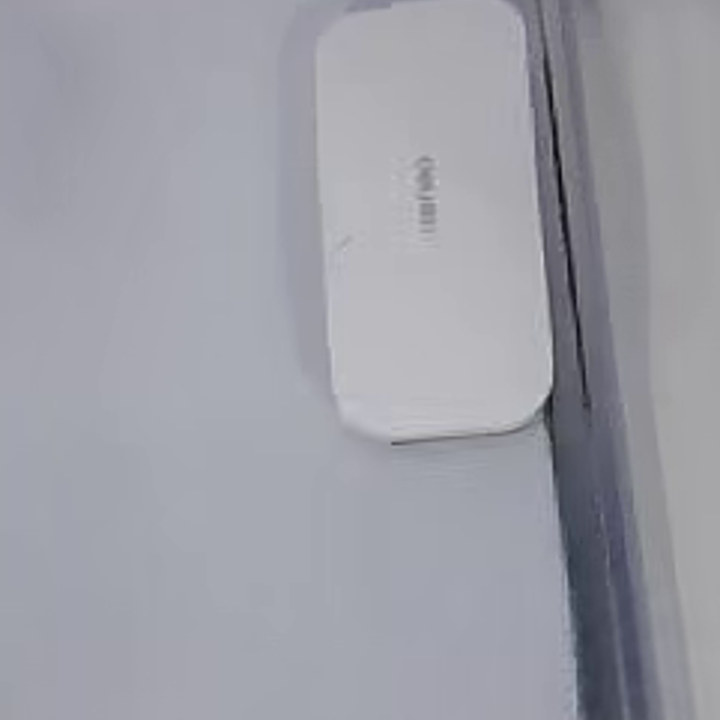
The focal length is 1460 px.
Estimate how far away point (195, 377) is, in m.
0.443
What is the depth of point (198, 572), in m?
0.429
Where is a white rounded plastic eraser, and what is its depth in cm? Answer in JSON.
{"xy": [428, 147], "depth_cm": 41.7}
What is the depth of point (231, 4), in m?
0.470
